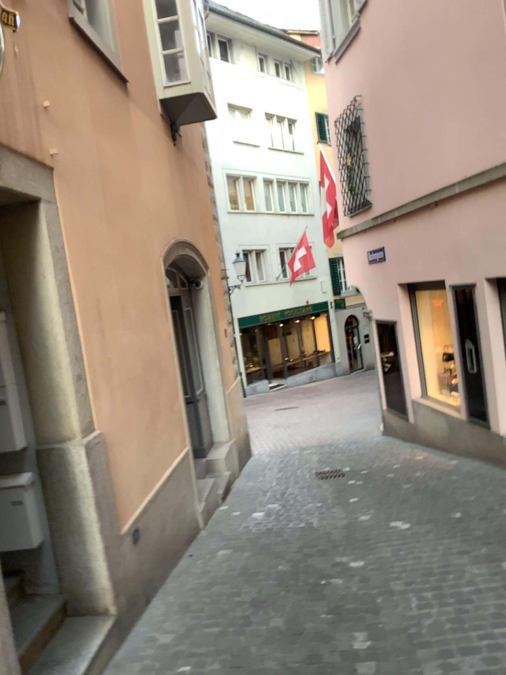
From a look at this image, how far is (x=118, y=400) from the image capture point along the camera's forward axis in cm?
379

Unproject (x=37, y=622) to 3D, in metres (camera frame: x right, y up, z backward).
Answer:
(-1.16, -1.54, -2.97)

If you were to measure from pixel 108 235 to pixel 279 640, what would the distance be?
2829 millimetres

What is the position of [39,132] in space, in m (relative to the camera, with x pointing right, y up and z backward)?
(-1.18, 1.12, -3.06)

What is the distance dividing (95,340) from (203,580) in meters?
1.94

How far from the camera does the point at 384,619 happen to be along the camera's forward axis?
3.16m

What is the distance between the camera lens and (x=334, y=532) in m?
4.76

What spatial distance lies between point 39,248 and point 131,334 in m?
1.24

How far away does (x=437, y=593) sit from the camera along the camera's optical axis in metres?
3.41

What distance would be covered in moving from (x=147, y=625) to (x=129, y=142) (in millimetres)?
3712

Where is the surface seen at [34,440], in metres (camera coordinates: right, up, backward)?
(-1.30, -0.62, -3.27)

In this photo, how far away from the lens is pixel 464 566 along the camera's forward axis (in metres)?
3.74

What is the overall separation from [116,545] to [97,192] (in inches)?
92.6

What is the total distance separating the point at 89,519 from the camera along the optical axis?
3.19m

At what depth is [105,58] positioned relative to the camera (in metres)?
4.47

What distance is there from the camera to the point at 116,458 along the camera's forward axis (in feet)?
12.0

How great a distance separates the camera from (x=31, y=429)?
3.27m
